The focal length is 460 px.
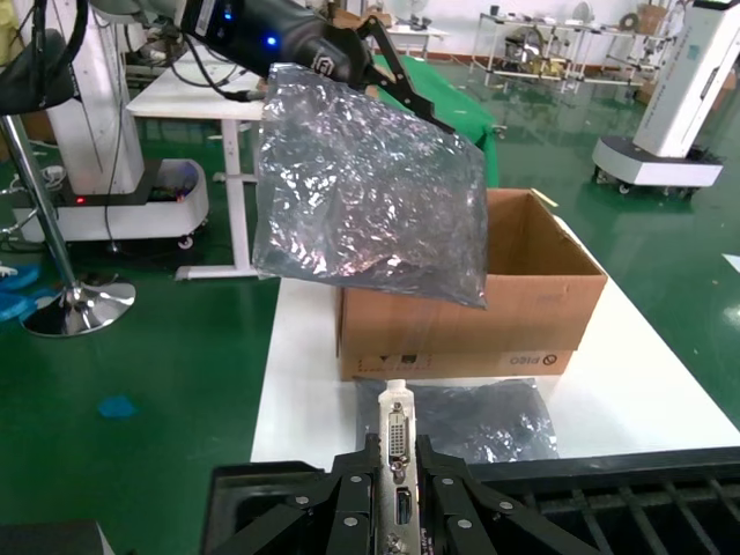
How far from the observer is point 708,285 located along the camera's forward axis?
2.217m

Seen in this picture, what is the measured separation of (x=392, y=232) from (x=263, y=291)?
5.166 feet

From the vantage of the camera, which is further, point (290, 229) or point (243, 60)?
point (243, 60)

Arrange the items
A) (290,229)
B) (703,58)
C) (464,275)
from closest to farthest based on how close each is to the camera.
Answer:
(290,229) → (464,275) → (703,58)

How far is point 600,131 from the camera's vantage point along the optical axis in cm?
428.7

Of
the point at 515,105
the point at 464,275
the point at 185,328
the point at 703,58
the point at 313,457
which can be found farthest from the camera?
the point at 515,105

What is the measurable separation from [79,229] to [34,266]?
23.5 centimetres

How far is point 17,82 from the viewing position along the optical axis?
115.9 cm

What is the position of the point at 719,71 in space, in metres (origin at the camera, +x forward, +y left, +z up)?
(2.613, -2.026, 1.222)

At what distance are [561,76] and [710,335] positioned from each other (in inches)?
188.20

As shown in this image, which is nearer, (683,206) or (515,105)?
(683,206)

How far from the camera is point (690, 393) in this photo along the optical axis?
61.1 cm

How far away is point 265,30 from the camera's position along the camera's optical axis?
0.390 meters

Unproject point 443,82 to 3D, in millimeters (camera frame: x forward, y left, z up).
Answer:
(2027, -319, 889)

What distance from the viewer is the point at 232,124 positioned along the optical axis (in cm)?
152.7

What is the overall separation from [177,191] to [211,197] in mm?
394

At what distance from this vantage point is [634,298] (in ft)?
6.780

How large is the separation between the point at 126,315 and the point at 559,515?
170.1 cm

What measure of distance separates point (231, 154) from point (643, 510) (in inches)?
61.50

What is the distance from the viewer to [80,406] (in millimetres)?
1338

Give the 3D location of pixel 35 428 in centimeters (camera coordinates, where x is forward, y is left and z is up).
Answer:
(126.7, 95.4, -41.9)

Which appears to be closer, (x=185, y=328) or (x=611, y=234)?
(x=185, y=328)

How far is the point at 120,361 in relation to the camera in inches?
58.71
